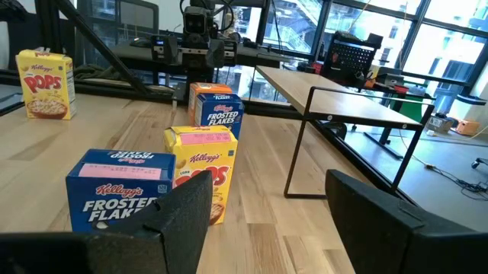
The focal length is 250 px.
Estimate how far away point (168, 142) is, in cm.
24.8
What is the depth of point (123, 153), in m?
0.202
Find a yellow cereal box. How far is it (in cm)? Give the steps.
Position in the image: (44, 67)
Opposite edges: (43, 53), (48, 118)
Size in the image = √((48 − 43)² + (118 − 53)²) = 65 px
Physical size ≈ 12.7 cm
Depth = focal length × physical size / size in the image = 250 × 12.7 / 65 = 48.8 cm
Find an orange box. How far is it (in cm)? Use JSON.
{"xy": [199, 87], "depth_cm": 43.8}
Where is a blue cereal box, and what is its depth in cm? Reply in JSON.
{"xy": [117, 180], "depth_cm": 17.8}
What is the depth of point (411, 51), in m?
3.902
